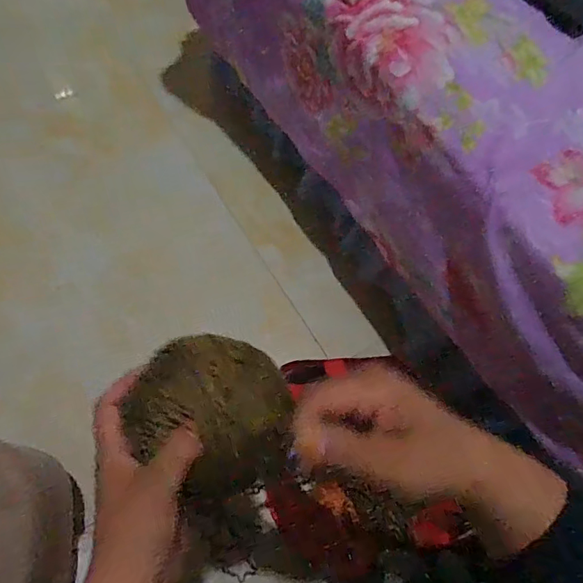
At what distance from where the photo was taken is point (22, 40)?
3.704ft

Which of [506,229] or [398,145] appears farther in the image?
[398,145]

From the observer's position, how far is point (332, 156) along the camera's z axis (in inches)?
27.04

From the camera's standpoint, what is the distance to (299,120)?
0.717 meters

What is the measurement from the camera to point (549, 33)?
1.698 ft

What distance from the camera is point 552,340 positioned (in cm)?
48.6

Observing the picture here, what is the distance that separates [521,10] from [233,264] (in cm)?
57.7

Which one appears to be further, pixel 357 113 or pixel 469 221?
pixel 357 113

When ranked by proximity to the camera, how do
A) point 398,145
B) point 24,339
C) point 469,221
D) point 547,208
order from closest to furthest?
point 547,208
point 469,221
point 398,145
point 24,339

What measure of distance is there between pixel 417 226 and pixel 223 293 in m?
0.391

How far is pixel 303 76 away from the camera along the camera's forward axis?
25.94 inches

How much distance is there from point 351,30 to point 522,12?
0.203m

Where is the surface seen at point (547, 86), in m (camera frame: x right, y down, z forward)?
(0.287, -0.230, 0.498)

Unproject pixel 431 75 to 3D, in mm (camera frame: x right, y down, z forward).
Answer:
(160, -247, 509)

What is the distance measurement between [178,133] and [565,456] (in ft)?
2.778

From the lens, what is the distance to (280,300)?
832mm

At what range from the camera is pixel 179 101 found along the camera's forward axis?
3.166 ft

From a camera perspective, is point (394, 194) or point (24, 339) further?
point (24, 339)

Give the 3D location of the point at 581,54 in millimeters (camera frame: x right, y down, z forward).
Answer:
(339, -277, 518)

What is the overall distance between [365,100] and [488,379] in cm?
39.9

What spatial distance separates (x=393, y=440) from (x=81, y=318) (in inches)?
27.00

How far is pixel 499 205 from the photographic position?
18.80 inches

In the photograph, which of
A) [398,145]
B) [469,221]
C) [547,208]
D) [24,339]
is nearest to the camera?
[547,208]
